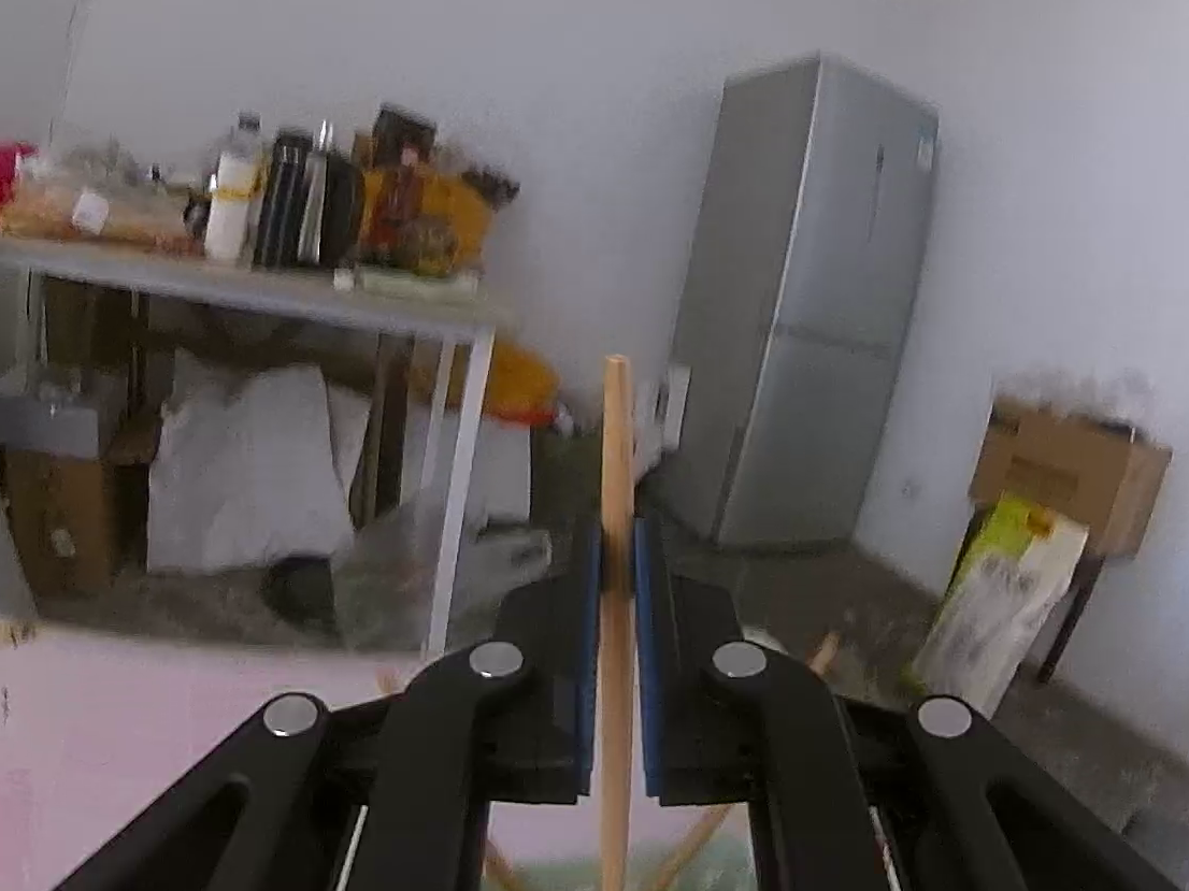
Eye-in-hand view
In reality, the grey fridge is 0.83 metres wide.
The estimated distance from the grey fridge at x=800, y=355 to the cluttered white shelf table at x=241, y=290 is 1.60 metres.
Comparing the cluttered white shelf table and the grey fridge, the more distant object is the grey fridge.
